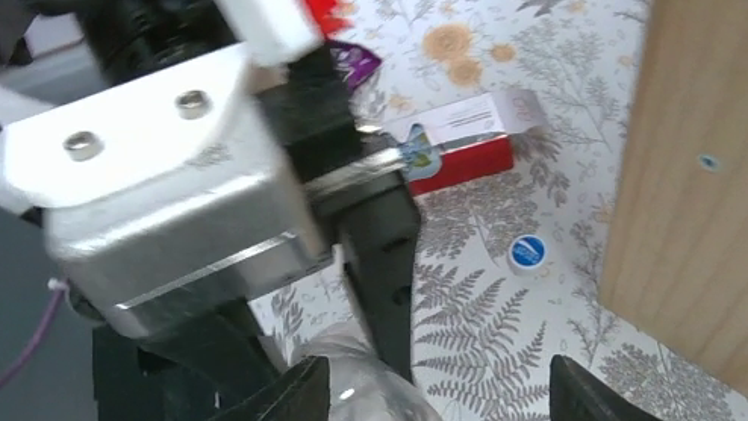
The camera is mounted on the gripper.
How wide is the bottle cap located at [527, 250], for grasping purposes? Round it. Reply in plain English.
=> 3 cm
